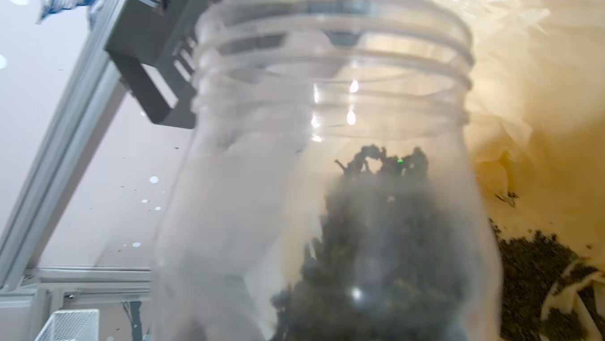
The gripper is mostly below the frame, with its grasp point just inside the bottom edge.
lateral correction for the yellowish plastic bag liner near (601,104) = Right.
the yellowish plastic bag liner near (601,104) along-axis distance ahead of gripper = 13.8 centimetres.
